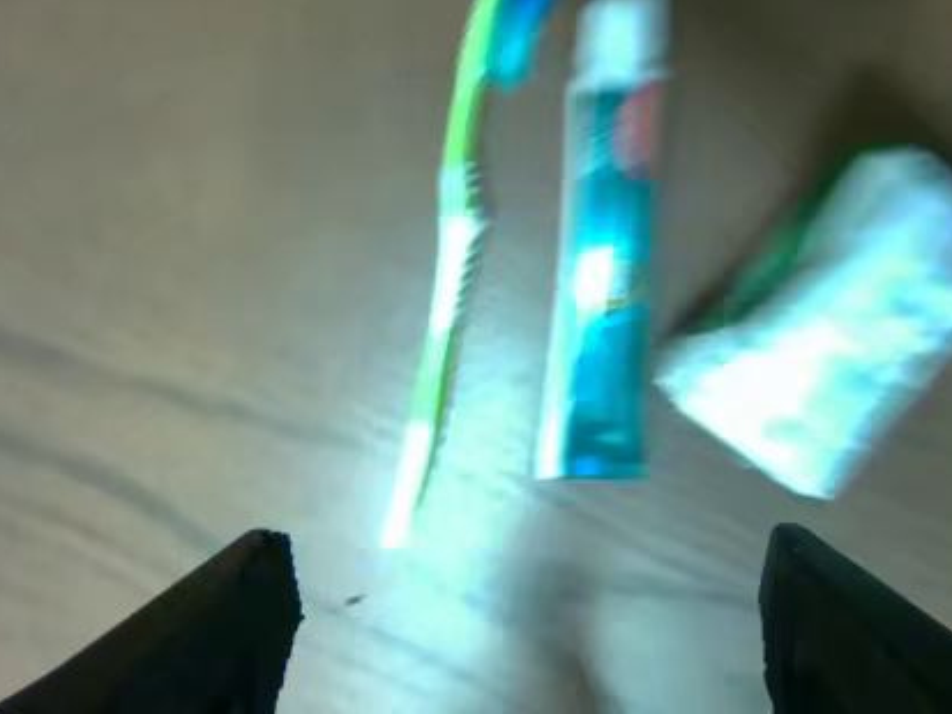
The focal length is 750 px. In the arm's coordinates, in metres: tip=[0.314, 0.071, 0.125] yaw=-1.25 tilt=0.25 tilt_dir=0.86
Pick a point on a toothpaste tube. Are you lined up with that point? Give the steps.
Toothpaste tube: pixel (612, 102)
Where the gripper would land: (563, 306)
Offset right in the image ~ 0.011 m
Offset up in the image ~ 0.059 m
Image right, in the arm's axes = (cos(yaw), sin(yaw)) = (cos(-1.25), sin(-1.25)) = (0.315, -0.949)
Image up, in the arm's axes = (-sin(yaw), cos(yaw)) = (0.949, 0.315)
Move = offset right * image right + offset up * image up = 0.011 * (0.315, -0.949) + 0.059 * (0.949, 0.315) = (0.059, 0.008) m
Target = tip + move = (0.314, 0.071) + (0.059, 0.008) = (0.373, 0.079) m
Distance to move = sqrt(0.059**2 + 0.008**2) = 0.060 m
Lined up (within 0.02 m)? 0.060 >= 0.02, so no
